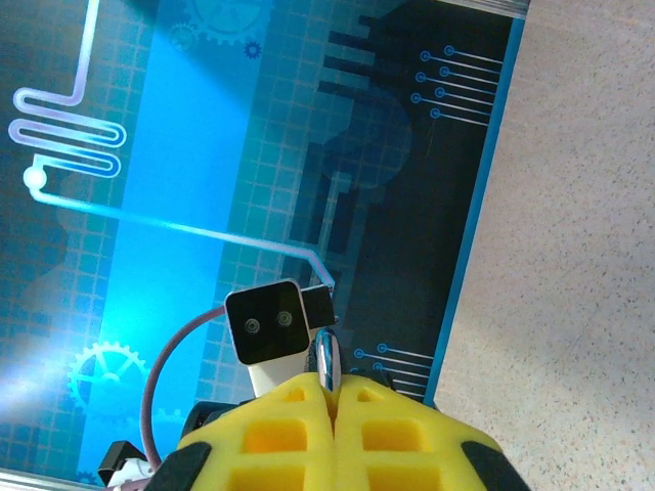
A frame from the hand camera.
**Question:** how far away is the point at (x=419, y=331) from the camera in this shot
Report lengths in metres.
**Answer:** The depth is 0.728 m.

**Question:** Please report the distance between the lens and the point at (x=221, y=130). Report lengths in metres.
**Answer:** About 0.696 m.

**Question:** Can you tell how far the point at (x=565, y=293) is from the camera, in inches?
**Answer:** 15.0 in from the camera.

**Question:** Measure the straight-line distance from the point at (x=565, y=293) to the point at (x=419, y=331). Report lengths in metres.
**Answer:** The distance is about 0.370 m.

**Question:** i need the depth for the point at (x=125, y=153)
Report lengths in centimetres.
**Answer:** Maybe 69.5 cm.

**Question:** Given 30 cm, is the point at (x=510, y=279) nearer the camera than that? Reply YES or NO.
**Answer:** NO

